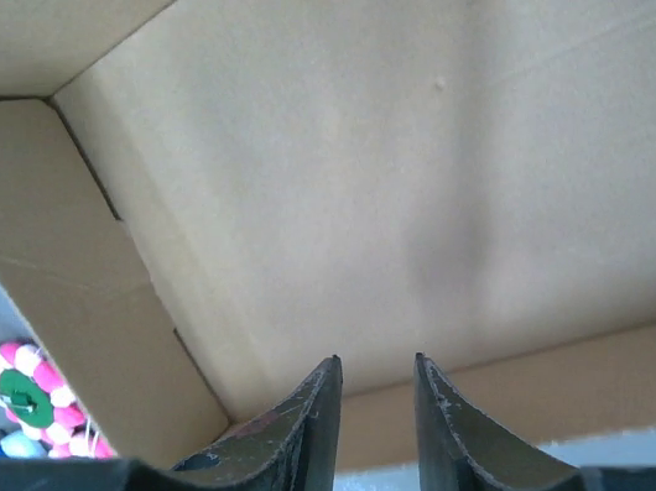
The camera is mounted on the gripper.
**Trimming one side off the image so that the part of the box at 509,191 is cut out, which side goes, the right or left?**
right

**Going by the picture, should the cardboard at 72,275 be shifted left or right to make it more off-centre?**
left

